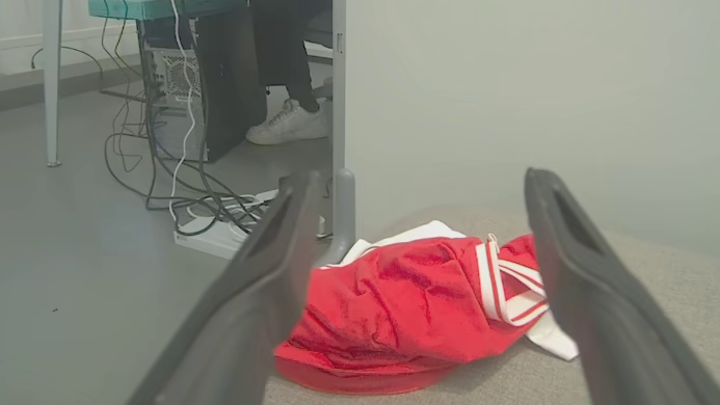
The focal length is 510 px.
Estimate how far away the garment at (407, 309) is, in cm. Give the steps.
Real size ~ 10.3 cm
Edges: (392, 243), (424, 385)
Apparent size = sqrt((424 - 392)**2 + (385 - 243)**2) = 146 px
Depth = focal length * real size / apparent size = 510 * 10.3 / 146 = 36.0 cm
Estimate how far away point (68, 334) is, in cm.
92.2
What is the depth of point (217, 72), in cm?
164.1
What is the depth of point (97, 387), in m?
0.814
